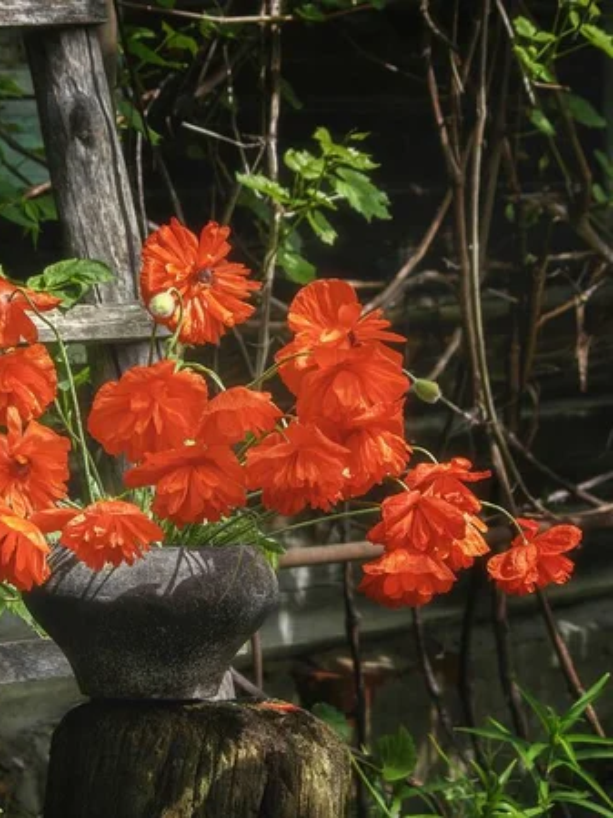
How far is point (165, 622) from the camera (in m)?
5.031
